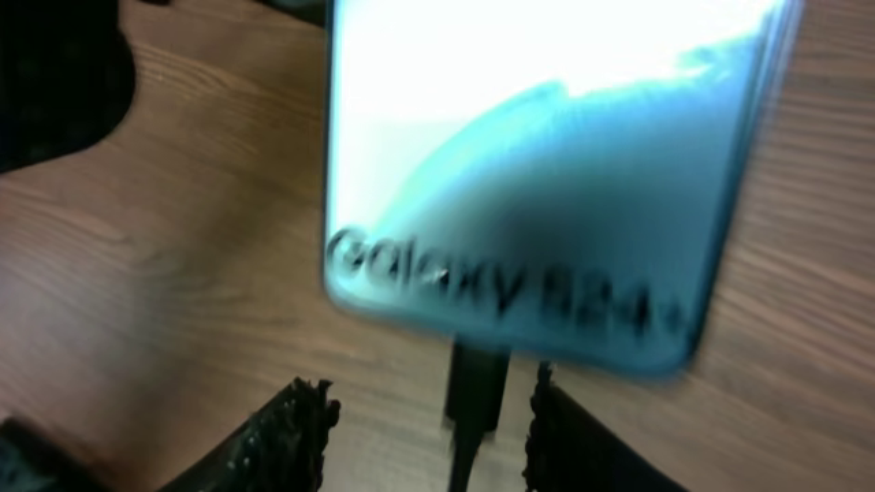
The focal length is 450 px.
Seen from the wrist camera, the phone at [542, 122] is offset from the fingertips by 1.8 centimeters right.
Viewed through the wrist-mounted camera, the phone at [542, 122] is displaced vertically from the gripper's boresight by 5.9 centimeters up.
